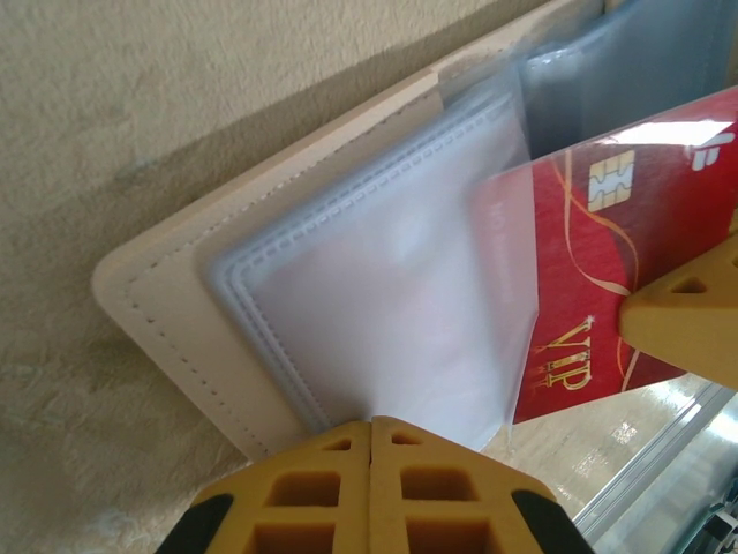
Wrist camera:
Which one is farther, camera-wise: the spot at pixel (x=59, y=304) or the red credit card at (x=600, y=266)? The red credit card at (x=600, y=266).
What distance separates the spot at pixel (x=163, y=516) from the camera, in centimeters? 8.7 cm.
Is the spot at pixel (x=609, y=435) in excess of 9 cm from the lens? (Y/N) Y.
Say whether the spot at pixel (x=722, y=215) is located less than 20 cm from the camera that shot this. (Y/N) Y.
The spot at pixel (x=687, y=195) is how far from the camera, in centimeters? 9.0 cm.
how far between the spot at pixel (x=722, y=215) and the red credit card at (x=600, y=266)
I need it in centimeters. 2.7 cm.
